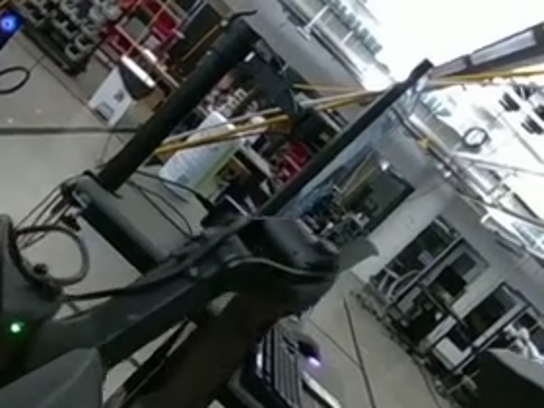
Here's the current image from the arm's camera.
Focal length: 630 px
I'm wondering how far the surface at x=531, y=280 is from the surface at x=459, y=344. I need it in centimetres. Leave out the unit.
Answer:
79.9
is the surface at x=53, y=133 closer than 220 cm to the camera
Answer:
No
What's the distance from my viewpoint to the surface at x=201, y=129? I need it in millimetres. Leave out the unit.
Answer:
1310
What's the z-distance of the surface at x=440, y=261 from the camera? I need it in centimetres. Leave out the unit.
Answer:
544.5
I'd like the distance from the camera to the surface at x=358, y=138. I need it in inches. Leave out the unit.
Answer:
37.5
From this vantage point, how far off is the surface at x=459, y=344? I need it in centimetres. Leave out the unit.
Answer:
545.3
